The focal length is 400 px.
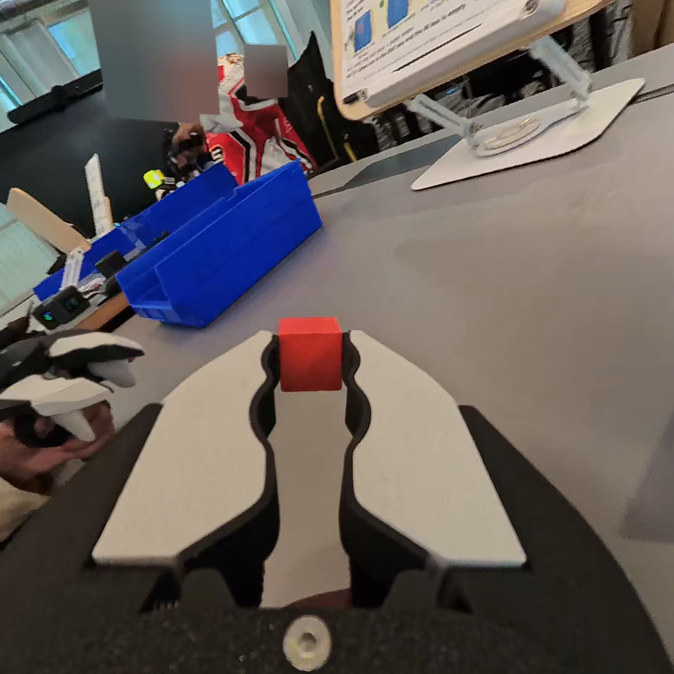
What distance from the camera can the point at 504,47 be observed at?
15.11 inches

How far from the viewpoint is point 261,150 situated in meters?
1.45

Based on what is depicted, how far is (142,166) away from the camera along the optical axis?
12.568 ft

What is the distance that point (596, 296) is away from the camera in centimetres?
24.4

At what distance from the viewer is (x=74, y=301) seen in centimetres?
90.5

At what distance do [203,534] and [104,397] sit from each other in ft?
0.87

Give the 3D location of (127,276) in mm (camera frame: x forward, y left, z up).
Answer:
(645, 345, 99)

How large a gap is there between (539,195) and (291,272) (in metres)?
0.30

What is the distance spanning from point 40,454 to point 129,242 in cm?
151.1

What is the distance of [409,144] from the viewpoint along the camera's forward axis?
82.1 centimetres

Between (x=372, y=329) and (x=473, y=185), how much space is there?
25.5cm

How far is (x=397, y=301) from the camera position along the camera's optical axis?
35.0 cm

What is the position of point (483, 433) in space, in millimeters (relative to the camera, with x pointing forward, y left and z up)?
(87, -31, -21)

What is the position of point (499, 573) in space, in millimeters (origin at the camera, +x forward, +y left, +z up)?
(60, -25, -36)

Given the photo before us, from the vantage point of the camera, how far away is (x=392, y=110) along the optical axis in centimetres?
420.2

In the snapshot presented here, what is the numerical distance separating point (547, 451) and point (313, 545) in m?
0.12

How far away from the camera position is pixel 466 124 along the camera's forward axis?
0.57 metres

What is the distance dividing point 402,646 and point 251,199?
1.896 ft
